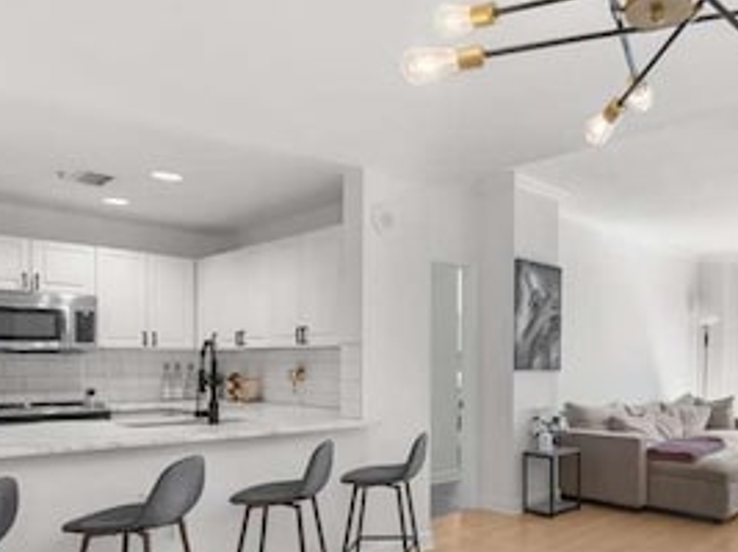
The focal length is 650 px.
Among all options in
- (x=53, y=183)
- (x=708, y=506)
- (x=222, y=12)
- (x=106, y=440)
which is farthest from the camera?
(x=53, y=183)

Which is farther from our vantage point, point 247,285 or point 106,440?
point 247,285

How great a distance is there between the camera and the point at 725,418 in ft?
21.7

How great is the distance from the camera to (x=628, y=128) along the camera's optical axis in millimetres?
3601

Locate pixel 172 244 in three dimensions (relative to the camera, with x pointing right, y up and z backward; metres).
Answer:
(-1.62, 0.20, -6.64)

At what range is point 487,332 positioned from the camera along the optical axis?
530cm

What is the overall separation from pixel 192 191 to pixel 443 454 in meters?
2.74

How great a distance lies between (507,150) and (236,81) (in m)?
1.62

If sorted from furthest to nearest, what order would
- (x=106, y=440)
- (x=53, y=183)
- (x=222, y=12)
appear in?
1. (x=53, y=183)
2. (x=106, y=440)
3. (x=222, y=12)

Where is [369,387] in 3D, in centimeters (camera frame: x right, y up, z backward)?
(5, -75, -424)

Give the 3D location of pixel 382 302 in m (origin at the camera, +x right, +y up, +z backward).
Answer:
(0.15, -0.20, -4.39)

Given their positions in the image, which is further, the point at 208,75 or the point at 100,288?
the point at 100,288

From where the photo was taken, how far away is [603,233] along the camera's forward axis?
704 centimetres

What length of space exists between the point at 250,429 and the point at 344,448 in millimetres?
651

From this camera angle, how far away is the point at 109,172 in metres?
4.86

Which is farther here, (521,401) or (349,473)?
(521,401)

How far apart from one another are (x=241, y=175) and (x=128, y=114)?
1.04 metres

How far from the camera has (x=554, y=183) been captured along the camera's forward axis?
541 cm

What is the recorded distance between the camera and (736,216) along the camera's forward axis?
5922 millimetres

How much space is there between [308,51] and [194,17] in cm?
42

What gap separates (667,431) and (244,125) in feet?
15.6

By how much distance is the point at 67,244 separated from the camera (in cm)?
582

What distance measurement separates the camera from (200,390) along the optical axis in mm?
5713
